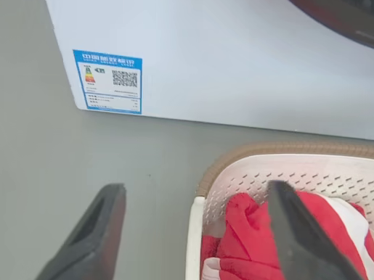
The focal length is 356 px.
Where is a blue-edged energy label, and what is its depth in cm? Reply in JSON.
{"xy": [108, 81], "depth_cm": 41.8}
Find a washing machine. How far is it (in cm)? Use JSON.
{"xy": [210, 36], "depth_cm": 33.1}
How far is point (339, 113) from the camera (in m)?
0.420
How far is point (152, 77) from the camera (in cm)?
40.0
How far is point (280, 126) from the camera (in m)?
0.463
